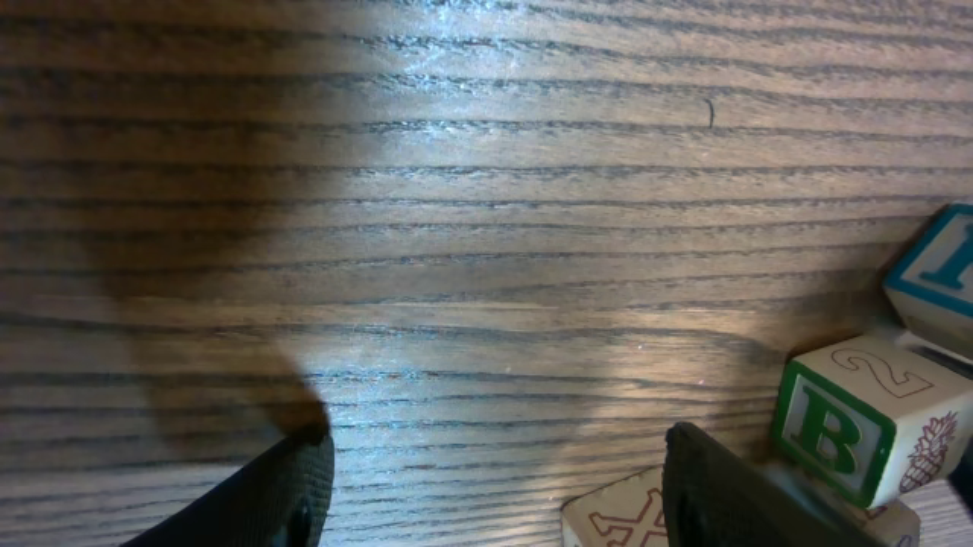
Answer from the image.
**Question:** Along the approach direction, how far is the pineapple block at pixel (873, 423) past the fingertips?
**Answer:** Roughly 1.8 cm

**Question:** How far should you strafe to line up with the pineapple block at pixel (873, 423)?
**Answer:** Right by 9.2 cm

